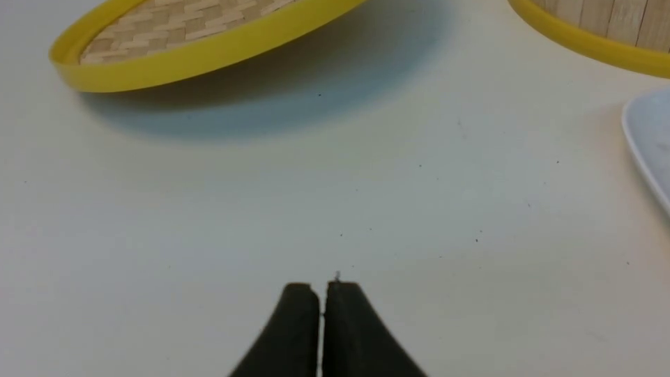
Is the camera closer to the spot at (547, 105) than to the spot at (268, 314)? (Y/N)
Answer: N
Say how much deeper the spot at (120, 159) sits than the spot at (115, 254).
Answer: Approx. 0.055 m
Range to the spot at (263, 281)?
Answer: Approx. 0.294 m
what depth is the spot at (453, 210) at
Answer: Approx. 0.317 m
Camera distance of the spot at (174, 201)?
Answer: Approx. 0.338 m
